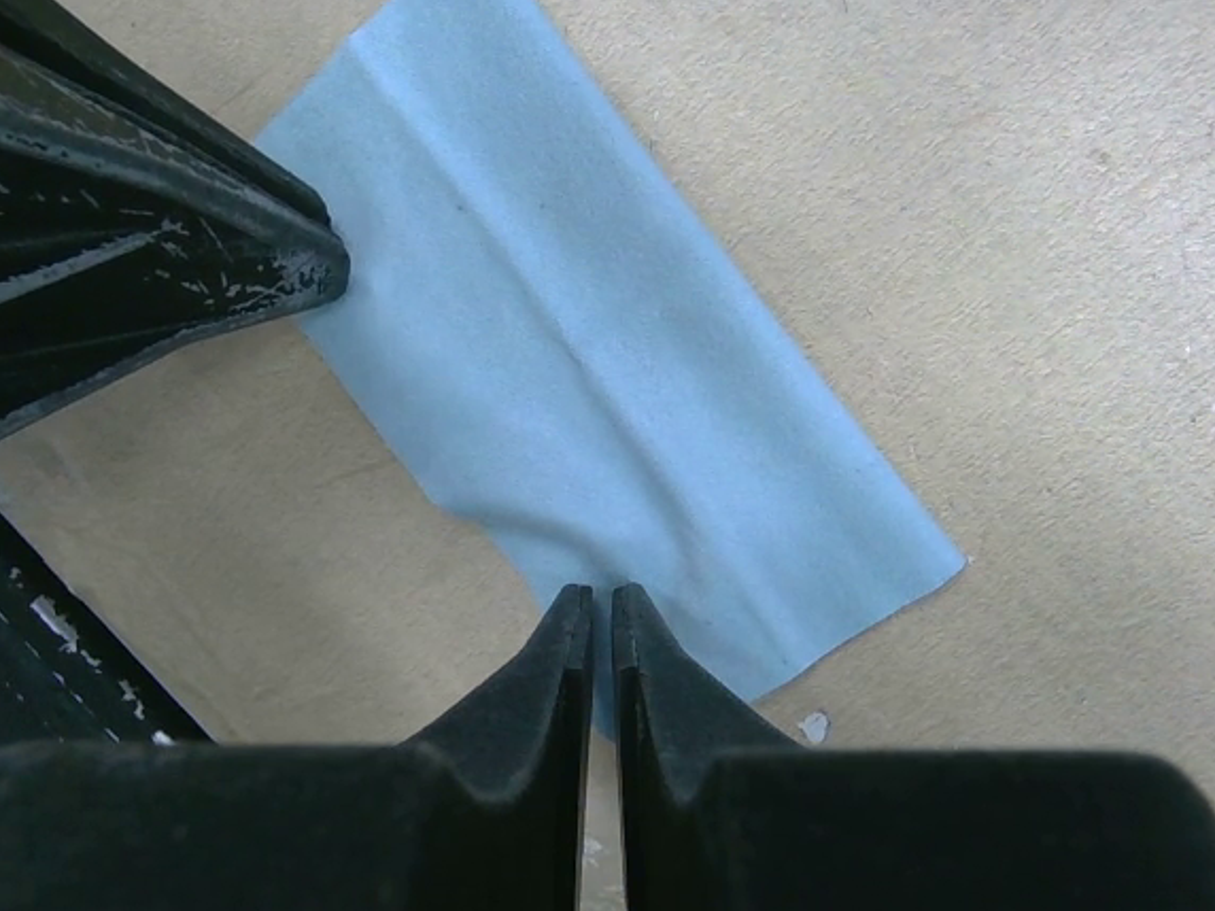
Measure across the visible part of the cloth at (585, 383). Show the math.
Physical size ≈ 13.8 cm
Endpoints: (334, 56), (805, 669)
Size in the image = √((805 − 334)² + (669 − 56)²) = 773 px
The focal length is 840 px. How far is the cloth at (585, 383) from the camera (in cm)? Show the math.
Distance = focal length × physical size ÷ size in the image = 840 × 13.8 ÷ 773 = 15.0 cm
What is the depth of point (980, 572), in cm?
14.1
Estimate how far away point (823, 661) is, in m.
0.148
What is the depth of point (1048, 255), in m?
0.131
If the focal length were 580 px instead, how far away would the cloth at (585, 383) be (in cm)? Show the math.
Distance = focal length × physical size ÷ size in the image = 580 × 13.8 ÷ 773 = 10.4 cm
